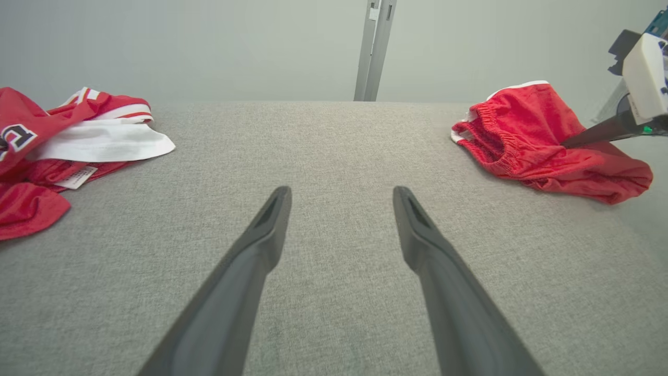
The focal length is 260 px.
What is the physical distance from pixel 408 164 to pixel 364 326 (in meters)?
0.178

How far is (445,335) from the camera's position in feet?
0.196

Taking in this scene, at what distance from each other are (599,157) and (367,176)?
0.245 metres

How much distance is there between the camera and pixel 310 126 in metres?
0.336

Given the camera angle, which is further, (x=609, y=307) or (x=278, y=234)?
(x=609, y=307)

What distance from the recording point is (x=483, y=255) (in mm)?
201

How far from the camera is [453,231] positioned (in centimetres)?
21.4

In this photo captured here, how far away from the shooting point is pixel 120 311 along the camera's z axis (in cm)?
14.3

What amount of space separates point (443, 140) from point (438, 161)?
61mm

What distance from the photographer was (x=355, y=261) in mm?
183

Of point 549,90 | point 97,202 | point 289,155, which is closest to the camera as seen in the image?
point 97,202

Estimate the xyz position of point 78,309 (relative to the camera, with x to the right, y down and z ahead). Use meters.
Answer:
(-0.150, 0.076, 0.140)

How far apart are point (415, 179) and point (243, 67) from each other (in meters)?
0.569

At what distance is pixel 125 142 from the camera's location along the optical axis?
226 millimetres

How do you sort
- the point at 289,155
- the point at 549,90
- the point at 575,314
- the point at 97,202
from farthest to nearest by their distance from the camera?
the point at 549,90
the point at 289,155
the point at 97,202
the point at 575,314

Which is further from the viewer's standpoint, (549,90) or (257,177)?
(549,90)

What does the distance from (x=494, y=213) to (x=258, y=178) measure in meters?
0.224

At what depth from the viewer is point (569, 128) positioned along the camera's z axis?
0.307m

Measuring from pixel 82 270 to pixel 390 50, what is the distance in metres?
0.767

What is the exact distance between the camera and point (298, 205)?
21.7 cm

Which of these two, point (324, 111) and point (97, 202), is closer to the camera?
point (97, 202)

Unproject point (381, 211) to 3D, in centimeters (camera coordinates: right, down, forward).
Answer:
(4.1, 2.7, 22.3)

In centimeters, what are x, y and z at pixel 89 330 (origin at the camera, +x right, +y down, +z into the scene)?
(-13.7, 8.4, 13.4)
